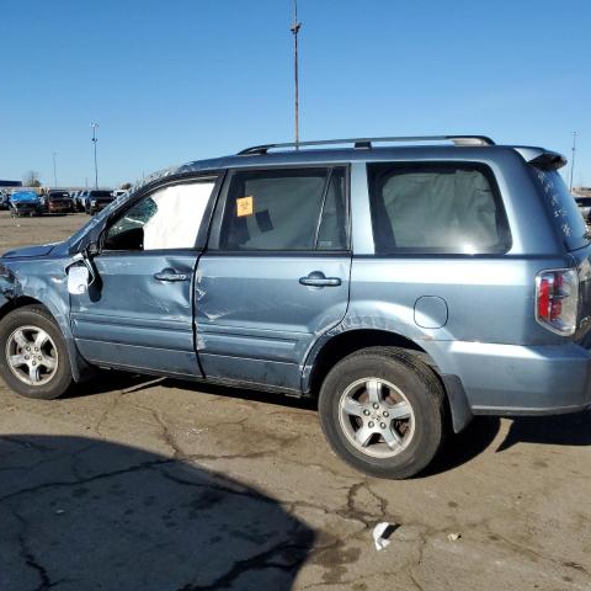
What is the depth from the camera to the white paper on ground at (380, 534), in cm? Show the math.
Opposite edges: (381, 522), (380, 550)
True span across the view: about 13.9 cm
Span in pixels = sqrt((381 - 380)^2 + (550 - 522)^2) = 28 px
Focal length: about 620 px
Depth = focal length * true span / span in pixels = 620 * 13.9 / 28 = 307.8 cm
